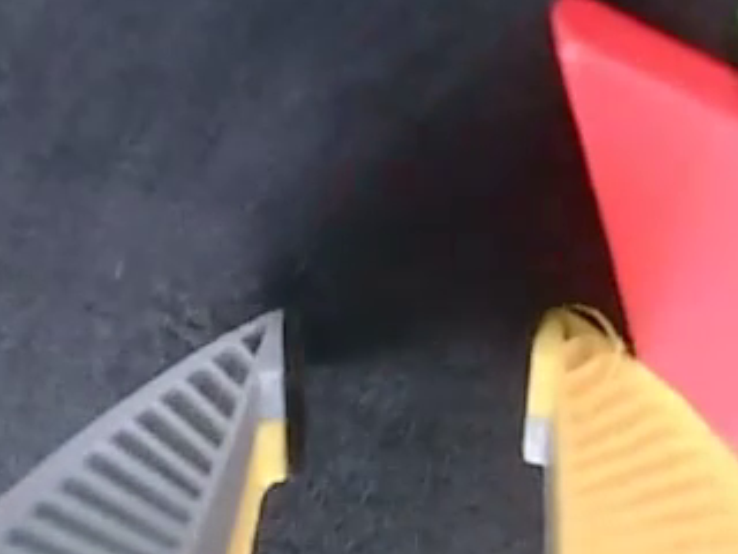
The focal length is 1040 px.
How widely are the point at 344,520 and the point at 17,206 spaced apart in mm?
69

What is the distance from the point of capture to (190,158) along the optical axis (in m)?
0.108

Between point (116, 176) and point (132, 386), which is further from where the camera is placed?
point (132, 386)

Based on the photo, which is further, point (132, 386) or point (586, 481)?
point (132, 386)

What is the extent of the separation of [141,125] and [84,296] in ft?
0.095

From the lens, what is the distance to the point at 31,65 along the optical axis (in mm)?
102

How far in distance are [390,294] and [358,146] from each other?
22 millimetres

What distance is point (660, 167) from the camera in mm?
99

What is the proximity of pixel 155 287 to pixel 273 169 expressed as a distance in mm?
25

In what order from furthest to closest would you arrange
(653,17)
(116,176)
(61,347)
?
(61,347) > (116,176) > (653,17)

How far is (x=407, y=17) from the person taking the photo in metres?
0.093

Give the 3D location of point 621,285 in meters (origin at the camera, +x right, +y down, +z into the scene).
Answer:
(0.027, 0.001, 0.112)

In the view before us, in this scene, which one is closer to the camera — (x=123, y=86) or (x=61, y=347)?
(x=123, y=86)

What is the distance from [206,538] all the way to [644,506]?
0.039 metres

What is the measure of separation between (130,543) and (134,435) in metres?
0.013

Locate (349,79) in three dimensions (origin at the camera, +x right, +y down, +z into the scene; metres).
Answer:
(-0.002, -0.019, 0.099)

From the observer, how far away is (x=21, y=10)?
0.320 feet

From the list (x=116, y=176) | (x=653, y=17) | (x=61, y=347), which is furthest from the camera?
(x=61, y=347)

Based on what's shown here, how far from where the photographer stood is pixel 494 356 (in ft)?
0.415

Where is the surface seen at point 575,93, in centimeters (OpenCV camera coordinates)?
(1.9, -1.7, 9.4)

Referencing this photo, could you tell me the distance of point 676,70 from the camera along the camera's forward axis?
0.092 meters

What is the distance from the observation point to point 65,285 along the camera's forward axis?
0.409ft

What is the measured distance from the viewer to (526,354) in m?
0.126
